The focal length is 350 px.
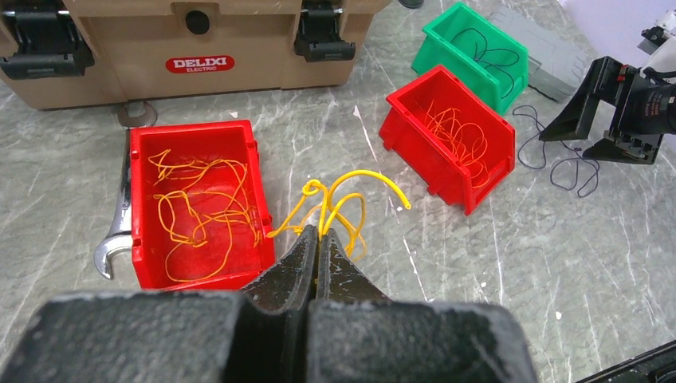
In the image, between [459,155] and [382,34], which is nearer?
[459,155]

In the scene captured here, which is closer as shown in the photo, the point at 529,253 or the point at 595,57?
the point at 529,253

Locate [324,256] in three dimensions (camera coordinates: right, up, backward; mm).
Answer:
(-4, -19, -107)

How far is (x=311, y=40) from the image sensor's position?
376mm

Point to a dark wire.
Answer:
(486, 52)

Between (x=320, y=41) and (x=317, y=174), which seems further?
(x=317, y=174)

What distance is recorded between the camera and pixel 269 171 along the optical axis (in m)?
0.44

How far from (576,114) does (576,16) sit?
54.3 cm

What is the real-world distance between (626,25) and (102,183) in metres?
1.00

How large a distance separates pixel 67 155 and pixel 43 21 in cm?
15.8

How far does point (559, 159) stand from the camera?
1.858 feet

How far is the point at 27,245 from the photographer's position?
0.35 metres

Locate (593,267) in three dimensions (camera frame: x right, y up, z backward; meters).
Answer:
(0.364, -0.105, -0.483)

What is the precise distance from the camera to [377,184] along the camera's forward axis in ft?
1.54

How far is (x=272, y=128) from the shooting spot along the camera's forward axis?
474mm

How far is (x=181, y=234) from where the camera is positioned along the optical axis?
0.38m

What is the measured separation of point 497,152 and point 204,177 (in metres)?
0.40

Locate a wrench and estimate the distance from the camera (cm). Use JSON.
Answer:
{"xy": [121, 207], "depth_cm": 38.0}

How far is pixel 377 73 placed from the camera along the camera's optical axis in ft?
1.86
